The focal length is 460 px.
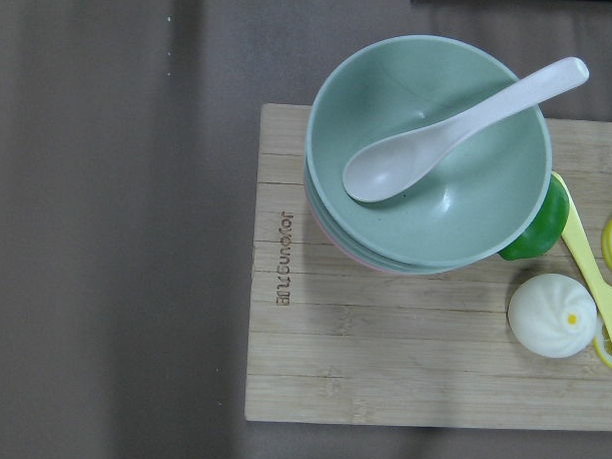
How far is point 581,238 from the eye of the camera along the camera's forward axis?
35.4cm

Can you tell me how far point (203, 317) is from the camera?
35.2 cm

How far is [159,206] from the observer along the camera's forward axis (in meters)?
0.361

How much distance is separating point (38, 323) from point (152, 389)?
100 mm

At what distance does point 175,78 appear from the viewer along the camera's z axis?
0.374 metres

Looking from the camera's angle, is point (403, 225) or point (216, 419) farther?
point (216, 419)

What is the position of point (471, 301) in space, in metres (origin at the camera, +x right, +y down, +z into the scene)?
(0.126, 0.055, 0.354)

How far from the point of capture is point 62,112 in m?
0.367

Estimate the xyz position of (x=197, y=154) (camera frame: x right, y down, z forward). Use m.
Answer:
(-0.086, -0.059, 0.367)

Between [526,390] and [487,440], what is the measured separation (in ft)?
0.158

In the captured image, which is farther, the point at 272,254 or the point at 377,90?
the point at 272,254

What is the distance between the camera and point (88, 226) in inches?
14.05

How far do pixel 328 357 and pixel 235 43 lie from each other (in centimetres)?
26.1

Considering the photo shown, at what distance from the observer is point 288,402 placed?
34.0 centimetres

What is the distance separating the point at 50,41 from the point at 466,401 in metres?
0.431

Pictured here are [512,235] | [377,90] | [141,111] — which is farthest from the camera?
[141,111]

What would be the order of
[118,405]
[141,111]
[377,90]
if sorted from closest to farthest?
[377,90] → [118,405] → [141,111]

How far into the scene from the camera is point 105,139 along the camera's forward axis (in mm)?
365

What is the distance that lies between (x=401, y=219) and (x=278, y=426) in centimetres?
18.0

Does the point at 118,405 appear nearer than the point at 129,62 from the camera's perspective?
Yes

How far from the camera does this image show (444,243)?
0.276 m

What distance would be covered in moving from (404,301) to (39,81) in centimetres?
33.6

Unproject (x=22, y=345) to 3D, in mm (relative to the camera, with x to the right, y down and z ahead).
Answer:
(-212, 87, 345)
